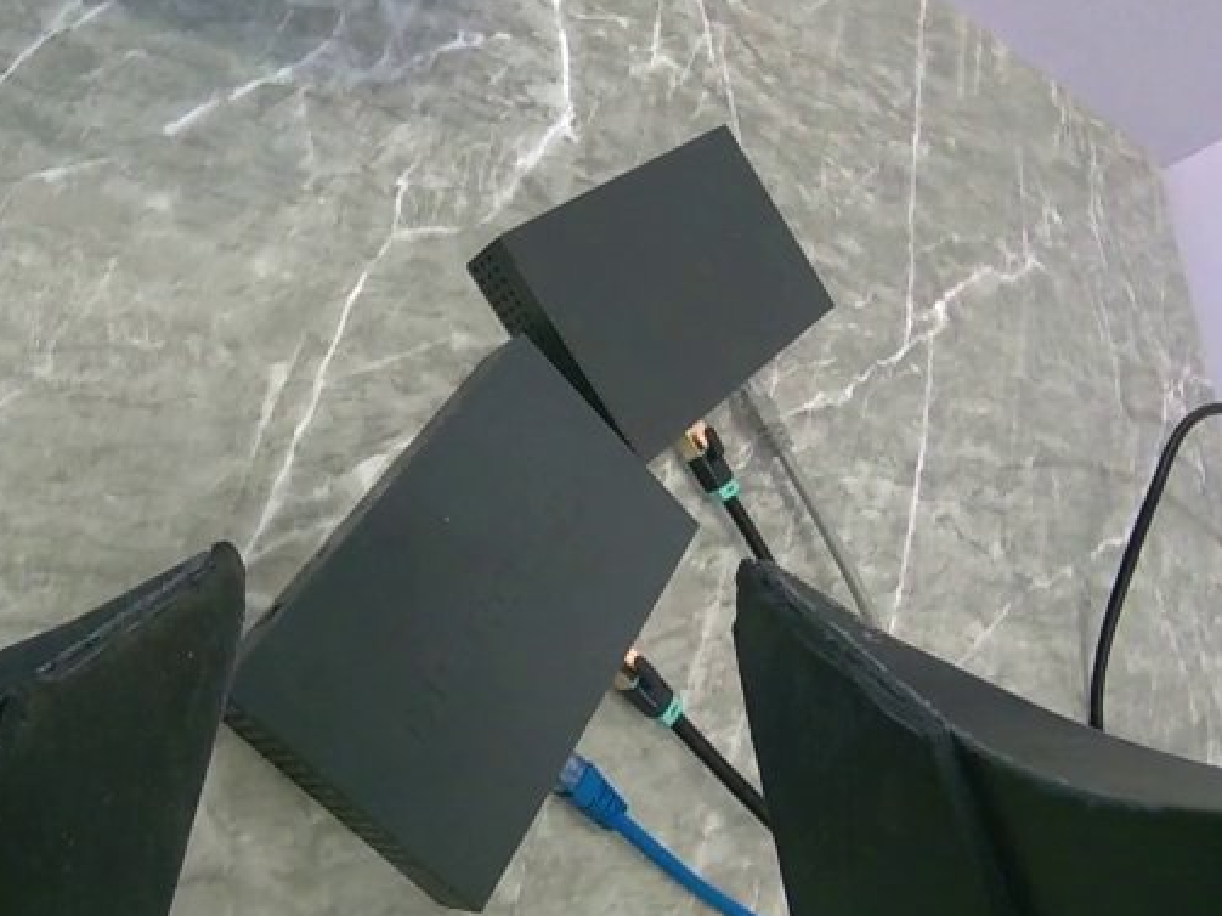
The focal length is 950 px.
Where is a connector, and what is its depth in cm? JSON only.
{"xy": [703, 450], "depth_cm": 38.2}
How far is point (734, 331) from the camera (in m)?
0.399
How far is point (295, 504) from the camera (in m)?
0.298
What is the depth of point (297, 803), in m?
0.273
